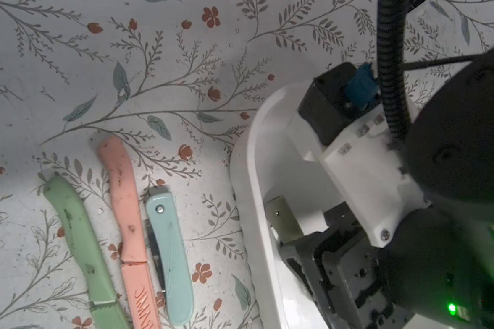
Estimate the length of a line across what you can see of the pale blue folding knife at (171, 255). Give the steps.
Real size: about 2.5 cm
Edge pixels: (153, 259), (186, 252)
Apparent size = sqrt((186 - 153)^2 + (259 - 252)^2) = 34 px
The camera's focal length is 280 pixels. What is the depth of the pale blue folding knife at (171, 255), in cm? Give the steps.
Depth = focal length * real size / apparent size = 280 * 2.5 / 34 = 20.6 cm
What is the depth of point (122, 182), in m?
0.20
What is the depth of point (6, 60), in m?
0.19
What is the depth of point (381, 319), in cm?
16.7
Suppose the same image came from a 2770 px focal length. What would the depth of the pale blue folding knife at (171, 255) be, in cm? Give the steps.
Depth = focal length * real size / apparent size = 2770 * 2.5 / 34 = 203.7 cm
